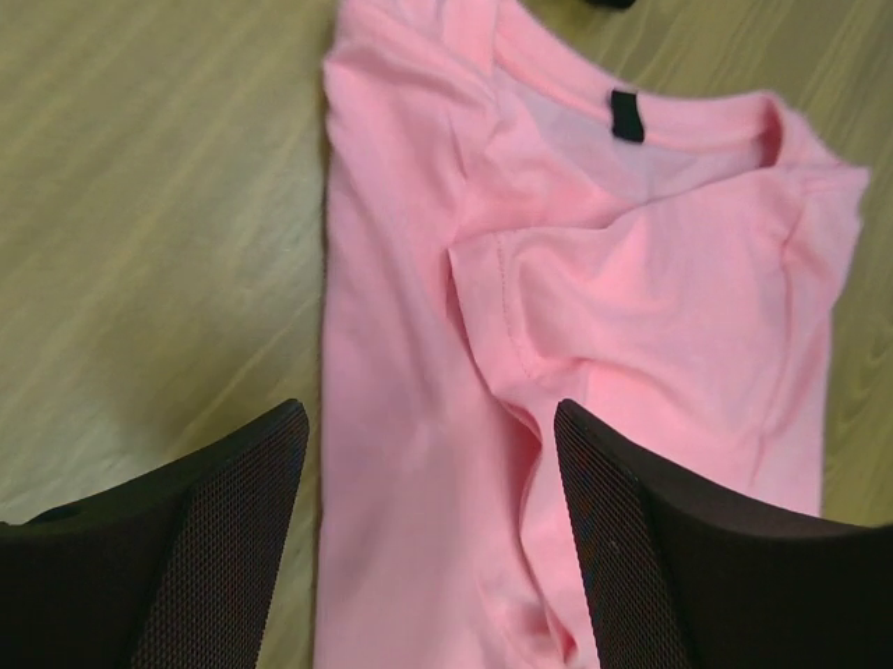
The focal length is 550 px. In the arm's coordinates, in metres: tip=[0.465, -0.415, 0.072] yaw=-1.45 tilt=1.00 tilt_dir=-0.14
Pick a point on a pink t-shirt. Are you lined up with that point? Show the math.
Pink t-shirt: at (528, 261)
Where the gripper would land if lowered straight down: (388, 396)
Offset right in the image ≈ 0.049 m
Offset up in the image ≈ 0.048 m
Image right, in the arm's axes = (cos(yaw), sin(yaw)) = (cos(-1.45), sin(-1.45)) = (0.121, -0.993)
Image up, in the arm's axes = (-sin(yaw), cos(yaw)) = (0.993, 0.121)
Move = offset right · image right + offset up · image up = 0.049 · (0.121, -0.993) + 0.048 · (0.993, 0.121) = (0.054, -0.043) m
New position = tip + move = (0.465, -0.415) + (0.054, -0.043) = (0.519, -0.458) m
Length of the move = √(0.054² + (-0.043)²) = 0.069 m
Lined up (within 0.02 m)? 0.069 ≥ 0.02, so no
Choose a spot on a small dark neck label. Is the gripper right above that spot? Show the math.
Small dark neck label: at (628, 128)
Where the gripper would land if lowered straight down: (388, 396)
Offset right in the image ≈ 0.102 m
Offset up in the image ≈ 0.110 m
Image right, in the arm's axes = (cos(yaw), sin(yaw)) = (cos(-1.45), sin(-1.45)) = (0.121, -0.993)
Image up, in the arm's axes = (-sin(yaw), cos(yaw)) = (0.993, 0.121)
Move = offset right · image right + offset up · image up = 0.102 · (0.121, -0.993) + 0.110 · (0.993, 0.121) = (0.122, -0.088) m
New position = tip + move = (0.465, -0.415) + (0.122, -0.088) = (0.587, -0.503) m
Length of the move = √(0.122² + (-0.088)²) = 0.150 m
Lined up (within 0.02 m)? 0.150 ≥ 0.02, so no
